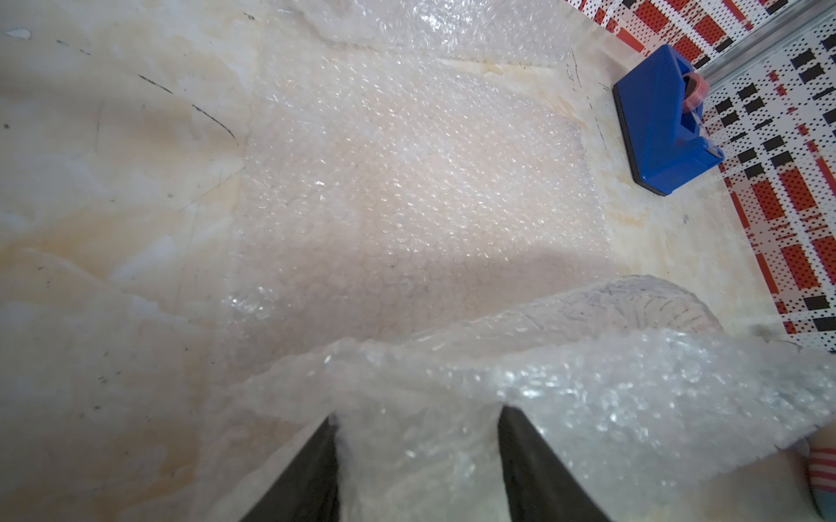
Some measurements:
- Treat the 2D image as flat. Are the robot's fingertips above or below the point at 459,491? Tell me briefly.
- In the 2D image, the robot's fingertips are above the point at 459,491.
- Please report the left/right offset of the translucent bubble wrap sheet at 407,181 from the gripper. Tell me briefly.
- Maybe 0.9 cm to the left.
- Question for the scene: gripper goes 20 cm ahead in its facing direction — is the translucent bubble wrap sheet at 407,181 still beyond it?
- Nope
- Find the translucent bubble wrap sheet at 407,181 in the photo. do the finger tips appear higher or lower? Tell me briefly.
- In the photo, the finger tips appear lower than the translucent bubble wrap sheet at 407,181.
